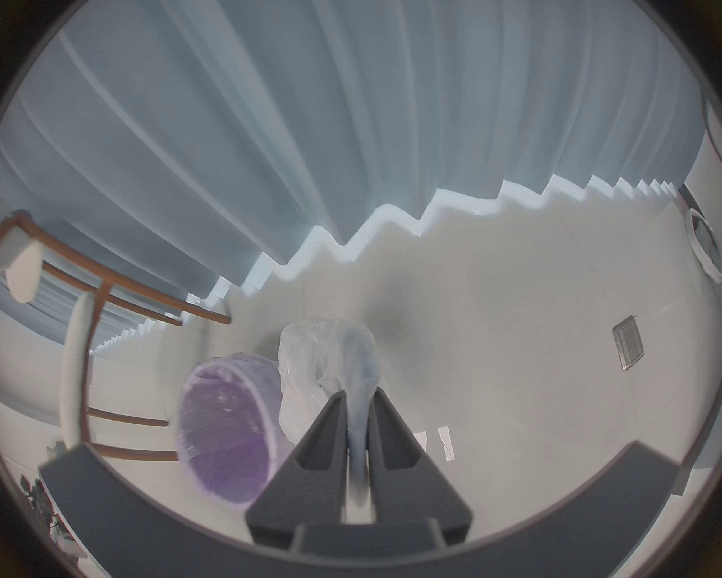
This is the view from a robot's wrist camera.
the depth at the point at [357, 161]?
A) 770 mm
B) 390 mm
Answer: B
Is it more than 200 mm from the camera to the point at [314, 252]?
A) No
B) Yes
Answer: B
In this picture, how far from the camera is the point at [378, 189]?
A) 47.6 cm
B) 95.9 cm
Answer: A
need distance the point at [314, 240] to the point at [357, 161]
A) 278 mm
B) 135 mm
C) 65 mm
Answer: A
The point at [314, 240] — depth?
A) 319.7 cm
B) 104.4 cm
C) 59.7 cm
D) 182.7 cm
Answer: C
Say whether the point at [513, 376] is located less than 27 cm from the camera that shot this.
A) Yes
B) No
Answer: B
